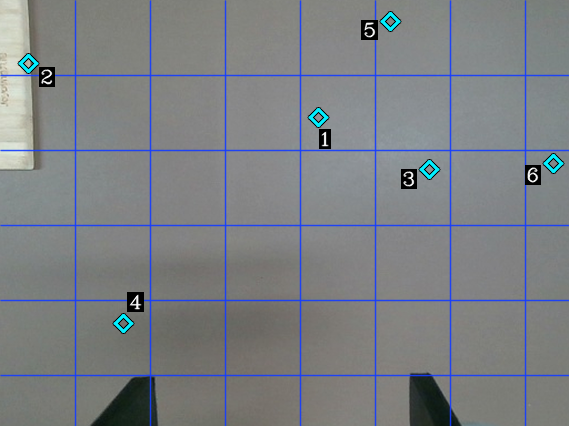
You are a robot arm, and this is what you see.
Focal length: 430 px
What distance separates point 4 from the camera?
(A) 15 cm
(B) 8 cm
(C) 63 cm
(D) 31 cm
C
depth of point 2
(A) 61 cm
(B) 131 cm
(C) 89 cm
A
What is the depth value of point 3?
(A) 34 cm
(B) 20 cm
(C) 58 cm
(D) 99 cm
C
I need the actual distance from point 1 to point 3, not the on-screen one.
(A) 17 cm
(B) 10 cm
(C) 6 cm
A
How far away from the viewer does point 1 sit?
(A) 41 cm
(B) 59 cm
B
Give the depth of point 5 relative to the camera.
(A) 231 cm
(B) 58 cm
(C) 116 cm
B
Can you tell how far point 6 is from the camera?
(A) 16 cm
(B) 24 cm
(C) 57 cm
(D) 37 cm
C
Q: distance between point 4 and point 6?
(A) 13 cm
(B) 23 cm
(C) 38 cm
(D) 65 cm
D
